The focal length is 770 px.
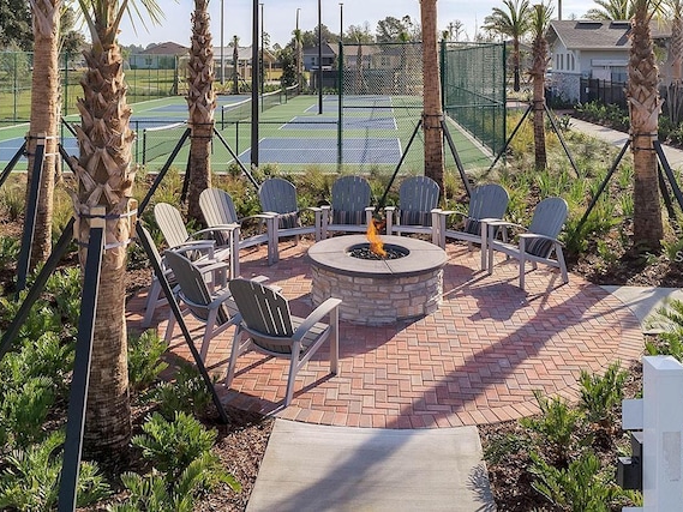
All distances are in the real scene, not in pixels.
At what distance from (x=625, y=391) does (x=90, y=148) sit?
4505 mm

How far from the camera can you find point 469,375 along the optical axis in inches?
273

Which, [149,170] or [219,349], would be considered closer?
[219,349]

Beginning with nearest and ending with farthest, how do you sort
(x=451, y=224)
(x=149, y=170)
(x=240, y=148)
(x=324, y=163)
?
(x=451, y=224) < (x=149, y=170) < (x=324, y=163) < (x=240, y=148)

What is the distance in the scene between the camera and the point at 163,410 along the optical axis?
18.1 feet

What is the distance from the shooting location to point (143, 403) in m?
5.77

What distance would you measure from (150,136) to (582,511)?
25993mm

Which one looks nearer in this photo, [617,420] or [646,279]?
[617,420]

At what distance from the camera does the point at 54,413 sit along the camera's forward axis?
5.68 metres

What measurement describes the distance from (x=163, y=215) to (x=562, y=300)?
15.9 feet

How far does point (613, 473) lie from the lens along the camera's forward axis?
15.3 feet

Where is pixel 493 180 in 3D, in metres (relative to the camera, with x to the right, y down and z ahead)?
(3.03, -1.50, 15.27)

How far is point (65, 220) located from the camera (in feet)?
36.1

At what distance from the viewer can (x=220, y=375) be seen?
6316 mm

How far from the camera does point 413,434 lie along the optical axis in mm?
5692

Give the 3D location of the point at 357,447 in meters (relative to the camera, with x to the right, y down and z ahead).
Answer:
(0.11, 1.36, 5.46)

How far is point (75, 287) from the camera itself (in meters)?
8.11

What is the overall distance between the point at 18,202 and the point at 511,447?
395 inches

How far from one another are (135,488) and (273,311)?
2363mm

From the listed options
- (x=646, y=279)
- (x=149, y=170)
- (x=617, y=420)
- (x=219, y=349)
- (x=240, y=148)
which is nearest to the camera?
(x=617, y=420)

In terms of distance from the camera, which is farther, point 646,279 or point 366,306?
point 646,279

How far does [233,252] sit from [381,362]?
3.18 m

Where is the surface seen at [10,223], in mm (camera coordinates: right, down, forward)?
(-5252, -514, 12283)
